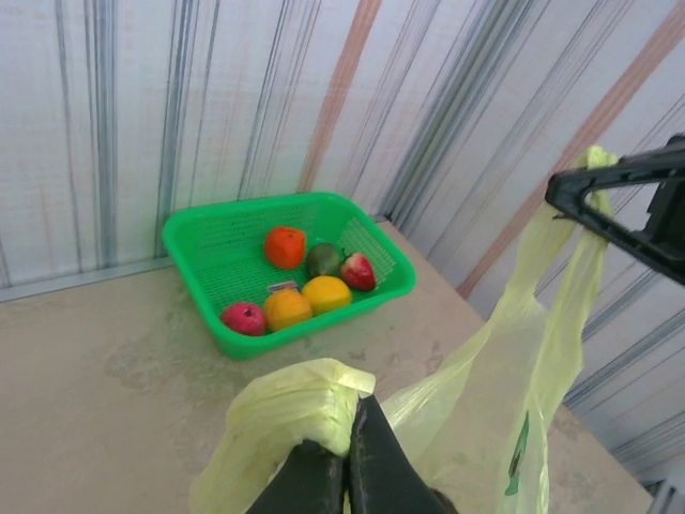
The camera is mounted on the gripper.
The camera sees the spot at pixel (308, 116) at a depth of 0.690 metres.
From where the picture was taken, the spot at pixel (78, 49) is about 0.439 metres away.
Given the spot at pixel (656, 228) and the spot at pixel (110, 208), the farther one from the lens is the spot at pixel (110, 208).
The segment joining the spot at pixel (656, 228) and the spot at pixel (63, 162) has a length of 0.591 metres.
For the spot at pixel (63, 162) versus the spot at pixel (34, 448), closer to the camera is the spot at pixel (34, 448).
